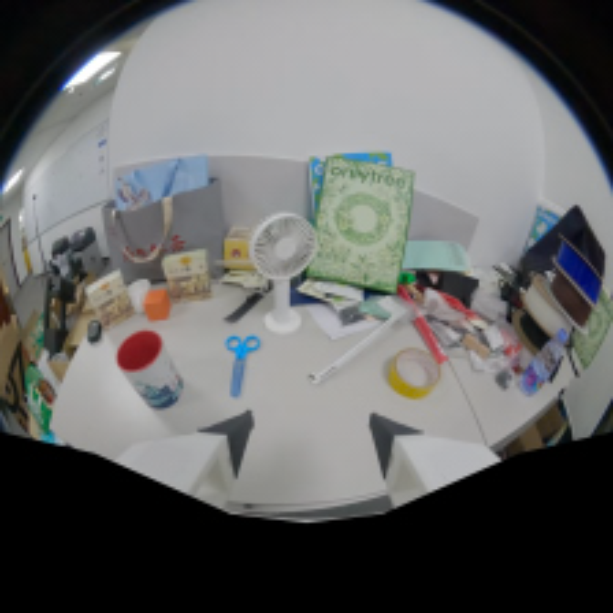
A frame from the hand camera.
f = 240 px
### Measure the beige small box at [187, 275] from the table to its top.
11.2 cm

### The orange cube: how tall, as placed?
4.9 cm

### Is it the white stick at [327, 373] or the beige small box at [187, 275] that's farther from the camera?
the beige small box

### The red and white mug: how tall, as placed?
9.2 cm

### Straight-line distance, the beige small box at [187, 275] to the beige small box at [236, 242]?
14.0 cm

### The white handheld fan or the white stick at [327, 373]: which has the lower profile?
the white stick

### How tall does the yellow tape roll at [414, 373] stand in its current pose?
3.2 cm

